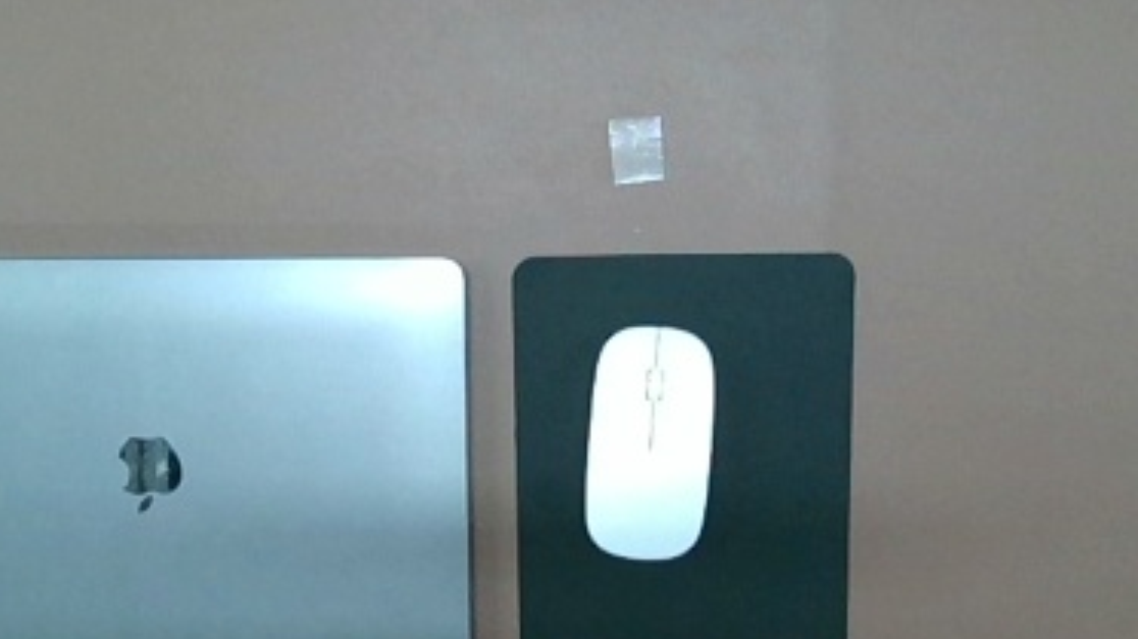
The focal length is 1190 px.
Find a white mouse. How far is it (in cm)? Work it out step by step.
Location: (653, 420)
Edge pixels: (642, 557), (658, 328)
Size in pixels = √((658 − 642)² + (557 − 328)²) = 230 px
True size ≈ 11.3 cm
Distance from the camera = focal length × true size ÷ size in pixels = 1190 × 11.3 ÷ 230 = 58.5 cm
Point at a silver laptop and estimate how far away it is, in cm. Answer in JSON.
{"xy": [142, 469], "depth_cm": 57.6}
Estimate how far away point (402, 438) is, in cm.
57.2
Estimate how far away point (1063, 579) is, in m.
0.586
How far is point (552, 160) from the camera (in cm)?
56.1
